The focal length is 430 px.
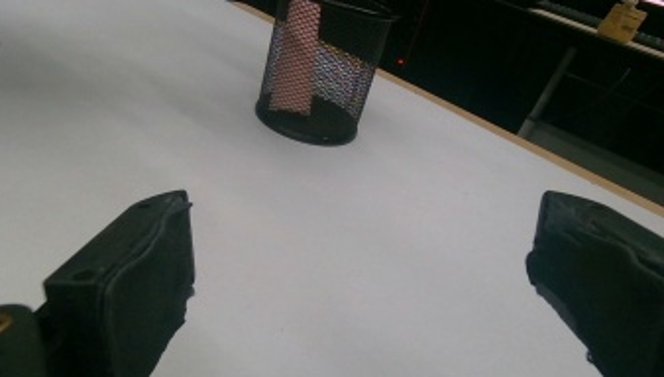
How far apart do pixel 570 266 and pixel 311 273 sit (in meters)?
0.132

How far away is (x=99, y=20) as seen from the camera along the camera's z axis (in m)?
0.404

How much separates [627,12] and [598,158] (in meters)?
0.638

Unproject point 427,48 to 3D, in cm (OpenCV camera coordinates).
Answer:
(41.4, -61.1, 185.6)

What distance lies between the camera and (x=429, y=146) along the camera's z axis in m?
0.376

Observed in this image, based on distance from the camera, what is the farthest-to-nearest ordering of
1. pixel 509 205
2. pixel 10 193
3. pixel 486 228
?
pixel 509 205 > pixel 486 228 > pixel 10 193

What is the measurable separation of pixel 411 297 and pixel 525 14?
3.442ft

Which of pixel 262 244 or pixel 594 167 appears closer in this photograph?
pixel 262 244

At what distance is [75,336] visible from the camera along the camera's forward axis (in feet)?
0.193

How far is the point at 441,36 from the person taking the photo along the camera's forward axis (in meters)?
1.800

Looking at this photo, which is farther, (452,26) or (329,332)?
(452,26)

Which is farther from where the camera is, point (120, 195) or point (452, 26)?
point (452, 26)

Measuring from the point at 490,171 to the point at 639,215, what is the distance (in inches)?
5.45

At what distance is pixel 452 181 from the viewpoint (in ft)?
1.080

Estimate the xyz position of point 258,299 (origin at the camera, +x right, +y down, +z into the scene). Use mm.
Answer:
(-31, 47, 181)

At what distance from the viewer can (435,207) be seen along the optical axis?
289mm

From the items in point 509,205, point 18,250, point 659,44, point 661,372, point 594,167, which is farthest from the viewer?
point 594,167

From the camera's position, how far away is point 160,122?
27.9 centimetres

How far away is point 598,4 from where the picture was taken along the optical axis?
1395 millimetres

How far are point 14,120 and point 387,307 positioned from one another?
227mm

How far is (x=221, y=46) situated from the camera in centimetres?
44.4

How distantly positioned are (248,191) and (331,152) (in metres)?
0.089

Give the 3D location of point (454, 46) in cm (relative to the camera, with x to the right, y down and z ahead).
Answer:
(50.8, -59.0, 176.8)
